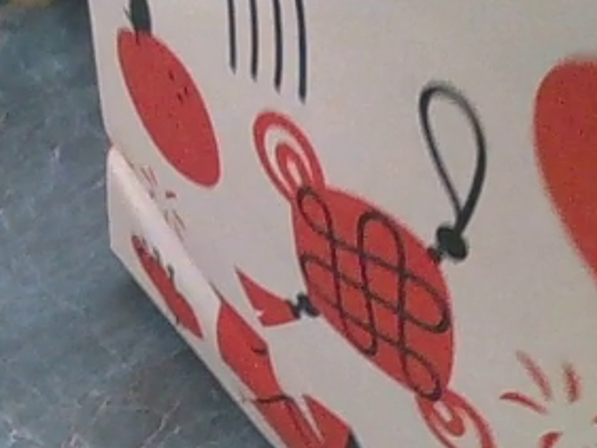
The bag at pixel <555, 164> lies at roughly 93 mm from the camera.
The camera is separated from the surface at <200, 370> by 265 mm.
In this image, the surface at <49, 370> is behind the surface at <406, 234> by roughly 130 mm.
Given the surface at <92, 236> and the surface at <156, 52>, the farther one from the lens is the surface at <92, 236>.
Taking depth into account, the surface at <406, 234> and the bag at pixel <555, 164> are 35 mm apart.
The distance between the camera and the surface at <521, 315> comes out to 113 mm.
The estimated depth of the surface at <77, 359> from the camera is 259 mm.
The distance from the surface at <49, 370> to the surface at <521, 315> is 182 mm.
